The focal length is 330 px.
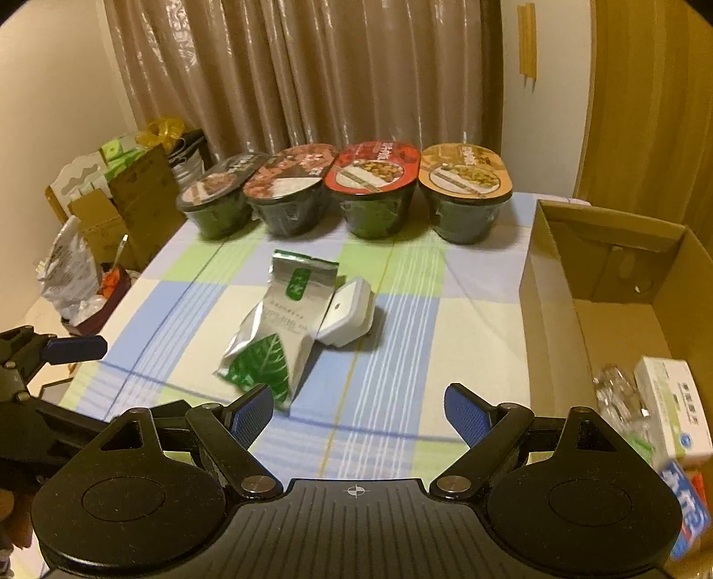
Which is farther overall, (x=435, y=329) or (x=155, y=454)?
(x=435, y=329)

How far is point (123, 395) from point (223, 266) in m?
0.251

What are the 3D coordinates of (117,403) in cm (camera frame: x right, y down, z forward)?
(-30.1, 12.0, 33.2)

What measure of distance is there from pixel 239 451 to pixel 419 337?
299 mm

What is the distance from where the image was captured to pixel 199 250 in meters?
0.532

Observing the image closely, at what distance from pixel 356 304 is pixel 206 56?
1.553 meters

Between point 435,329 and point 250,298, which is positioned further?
point 250,298

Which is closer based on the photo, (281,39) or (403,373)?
(403,373)

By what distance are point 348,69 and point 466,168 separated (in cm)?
103.7

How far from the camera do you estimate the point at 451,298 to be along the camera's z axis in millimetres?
385

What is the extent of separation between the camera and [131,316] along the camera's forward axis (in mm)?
443

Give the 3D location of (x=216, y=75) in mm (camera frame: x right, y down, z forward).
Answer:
(-648, -1091, 1174)

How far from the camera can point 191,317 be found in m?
0.421

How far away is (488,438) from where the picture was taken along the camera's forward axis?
74 mm

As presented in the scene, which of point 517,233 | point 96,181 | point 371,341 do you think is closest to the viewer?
point 371,341

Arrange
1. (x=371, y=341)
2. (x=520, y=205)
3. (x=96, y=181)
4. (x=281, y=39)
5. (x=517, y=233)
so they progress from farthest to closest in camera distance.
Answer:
(x=281, y=39), (x=96, y=181), (x=520, y=205), (x=517, y=233), (x=371, y=341)

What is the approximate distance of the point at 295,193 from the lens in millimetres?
440

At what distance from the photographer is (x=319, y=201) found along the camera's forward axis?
493mm

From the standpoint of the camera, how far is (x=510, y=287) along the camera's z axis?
0.382 metres

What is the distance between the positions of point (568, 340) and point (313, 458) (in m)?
0.229

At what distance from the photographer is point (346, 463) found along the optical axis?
268 millimetres

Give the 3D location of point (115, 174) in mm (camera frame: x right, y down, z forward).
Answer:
(-826, -462, 859)

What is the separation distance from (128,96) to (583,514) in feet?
6.949
